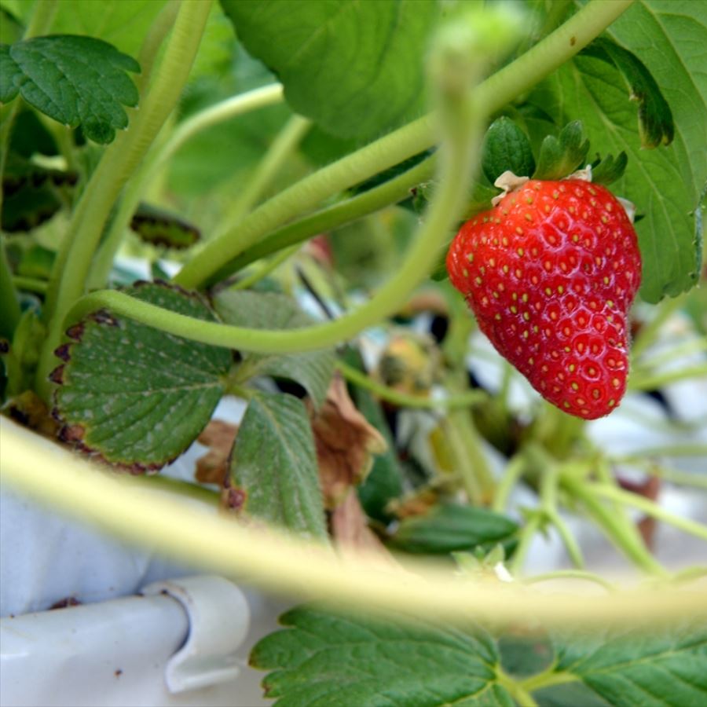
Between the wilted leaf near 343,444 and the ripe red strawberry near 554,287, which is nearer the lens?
ripe red strawberry

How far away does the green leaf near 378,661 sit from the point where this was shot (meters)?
0.303

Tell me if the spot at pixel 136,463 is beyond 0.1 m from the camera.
yes

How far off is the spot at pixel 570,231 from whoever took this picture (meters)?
0.271

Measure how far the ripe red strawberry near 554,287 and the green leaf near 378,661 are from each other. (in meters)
0.088

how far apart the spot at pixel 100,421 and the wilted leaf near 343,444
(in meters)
0.068

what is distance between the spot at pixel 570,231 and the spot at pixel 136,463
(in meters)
0.094

